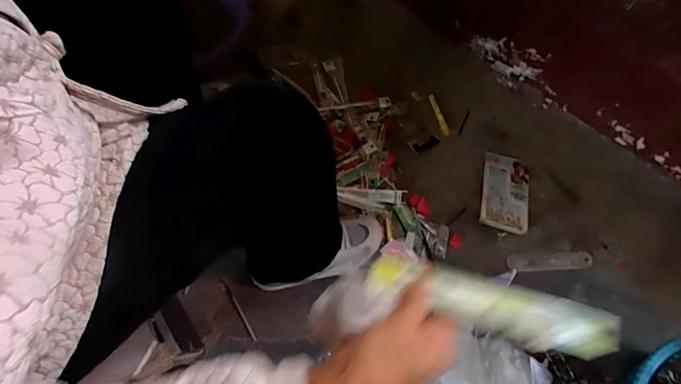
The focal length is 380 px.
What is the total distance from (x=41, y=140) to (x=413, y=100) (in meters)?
0.770

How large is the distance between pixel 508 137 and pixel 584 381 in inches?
20.09

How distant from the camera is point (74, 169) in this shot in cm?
22.0

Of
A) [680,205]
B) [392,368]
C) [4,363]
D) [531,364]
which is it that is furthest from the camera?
[680,205]

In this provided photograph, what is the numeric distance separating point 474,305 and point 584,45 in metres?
0.731

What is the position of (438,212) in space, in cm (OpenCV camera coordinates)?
(20.4, 4.2, 78.6)

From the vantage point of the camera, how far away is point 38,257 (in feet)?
0.571

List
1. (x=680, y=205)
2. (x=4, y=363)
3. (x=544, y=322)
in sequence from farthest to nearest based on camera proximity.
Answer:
(x=680, y=205)
(x=544, y=322)
(x=4, y=363)

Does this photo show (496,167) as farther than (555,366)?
Yes

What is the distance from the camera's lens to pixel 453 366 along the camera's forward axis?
65.1 cm

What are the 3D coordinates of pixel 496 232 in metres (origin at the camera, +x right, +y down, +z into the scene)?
(0.317, 0.083, 0.771)

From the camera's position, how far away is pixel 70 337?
292mm

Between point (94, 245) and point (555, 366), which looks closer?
point (94, 245)

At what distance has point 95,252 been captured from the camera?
28.4 cm

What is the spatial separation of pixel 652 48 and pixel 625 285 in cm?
46.1

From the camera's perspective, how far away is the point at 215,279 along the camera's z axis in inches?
26.91

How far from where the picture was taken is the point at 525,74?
0.894m

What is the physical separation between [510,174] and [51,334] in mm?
806

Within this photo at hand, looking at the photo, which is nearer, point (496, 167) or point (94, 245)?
point (94, 245)

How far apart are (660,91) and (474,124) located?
353 millimetres

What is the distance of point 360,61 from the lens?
3.496 ft

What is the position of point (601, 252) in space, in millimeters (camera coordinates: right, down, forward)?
(544, 126, 788)

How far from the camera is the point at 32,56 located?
248mm
